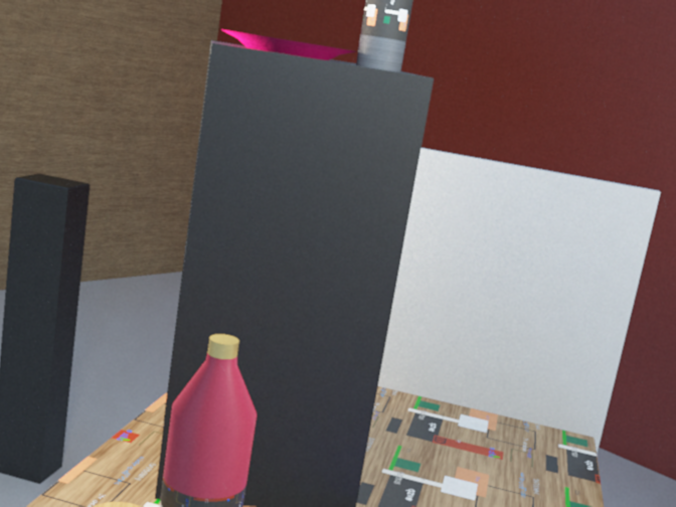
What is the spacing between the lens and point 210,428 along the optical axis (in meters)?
0.890

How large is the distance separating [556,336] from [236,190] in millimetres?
784

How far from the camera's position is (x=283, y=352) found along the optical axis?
3.827ft

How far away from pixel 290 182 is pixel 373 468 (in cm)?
51.5

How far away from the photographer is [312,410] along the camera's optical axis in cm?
119.2

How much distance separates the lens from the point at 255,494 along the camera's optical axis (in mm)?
1210

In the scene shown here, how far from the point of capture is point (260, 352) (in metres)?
1.162

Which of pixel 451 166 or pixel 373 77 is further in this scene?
pixel 451 166

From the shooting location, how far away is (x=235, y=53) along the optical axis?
3.501 feet

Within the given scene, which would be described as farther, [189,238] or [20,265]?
[20,265]

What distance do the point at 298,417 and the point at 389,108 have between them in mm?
424

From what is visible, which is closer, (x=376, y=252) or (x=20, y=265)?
(x=376, y=252)

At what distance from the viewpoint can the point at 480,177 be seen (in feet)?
5.318

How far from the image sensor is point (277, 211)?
1.120 m

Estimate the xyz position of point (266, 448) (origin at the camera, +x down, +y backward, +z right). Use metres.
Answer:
(0.260, -1.196, -0.096)

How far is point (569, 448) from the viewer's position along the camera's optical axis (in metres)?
1.591

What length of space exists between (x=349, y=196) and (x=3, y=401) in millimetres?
1826

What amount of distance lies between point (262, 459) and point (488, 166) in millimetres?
706

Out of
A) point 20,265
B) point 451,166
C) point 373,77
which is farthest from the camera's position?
point 20,265

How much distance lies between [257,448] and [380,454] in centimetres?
31.0

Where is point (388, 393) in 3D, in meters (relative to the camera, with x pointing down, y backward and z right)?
(0.267, -1.706, 0.097)

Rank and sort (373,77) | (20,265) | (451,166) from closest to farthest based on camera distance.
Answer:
(373,77), (451,166), (20,265)

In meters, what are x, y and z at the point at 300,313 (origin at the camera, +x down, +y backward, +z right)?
(0.077, -1.157, -0.049)
